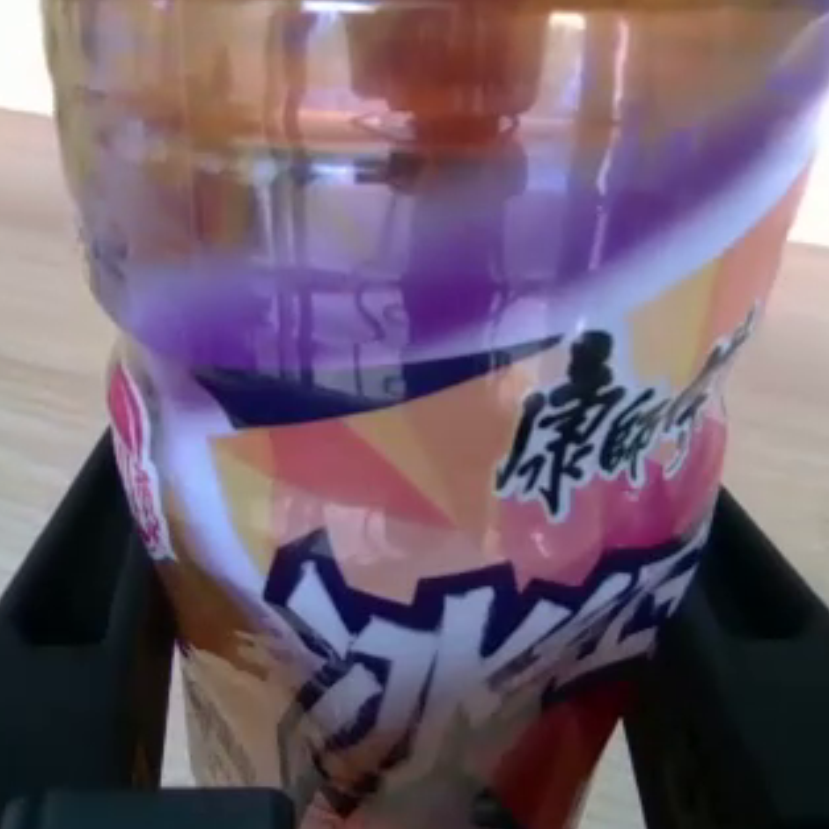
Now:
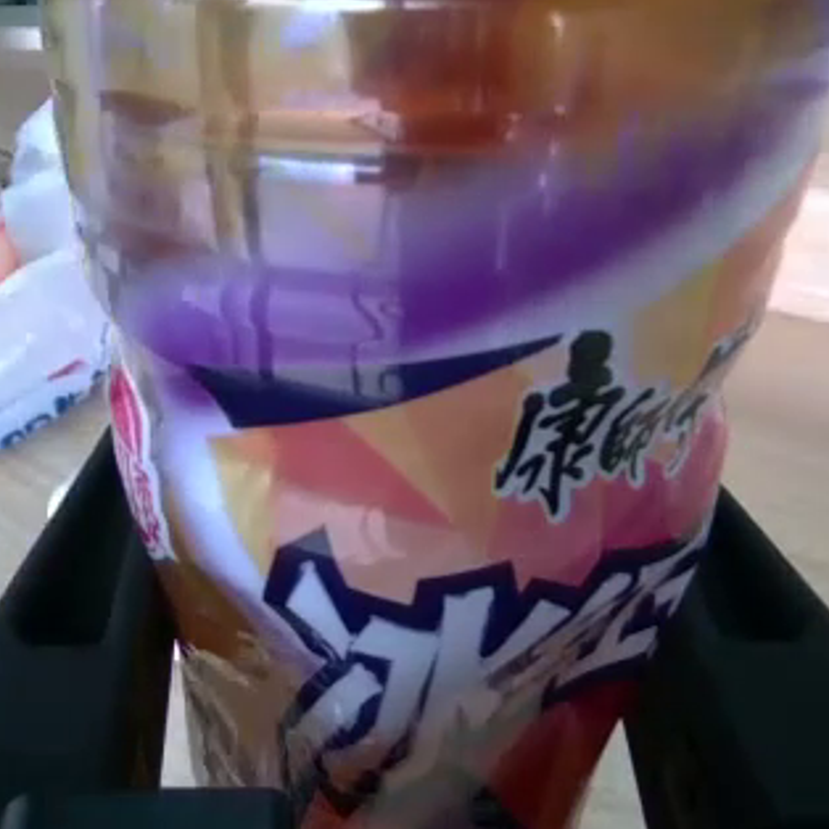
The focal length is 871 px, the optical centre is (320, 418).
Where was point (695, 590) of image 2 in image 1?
on the gripper
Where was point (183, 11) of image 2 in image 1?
moved
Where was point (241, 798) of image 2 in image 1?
on the gripper
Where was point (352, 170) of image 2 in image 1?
moved
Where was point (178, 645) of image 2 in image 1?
on the gripper
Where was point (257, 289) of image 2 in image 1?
moved
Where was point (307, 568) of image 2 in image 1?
on the gripper
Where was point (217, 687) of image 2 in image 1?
on the gripper
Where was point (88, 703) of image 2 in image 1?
on the gripper
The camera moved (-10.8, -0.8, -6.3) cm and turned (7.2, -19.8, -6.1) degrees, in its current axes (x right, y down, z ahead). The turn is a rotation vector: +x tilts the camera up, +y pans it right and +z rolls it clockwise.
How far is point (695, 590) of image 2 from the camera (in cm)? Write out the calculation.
In image 1: it moves with the camera, so can't triangulate
Depth ≈ 8.6 cm
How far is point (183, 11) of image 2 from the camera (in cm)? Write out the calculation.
In image 1: it moved, so can't triangulate
Depth ≈ 5.6 cm
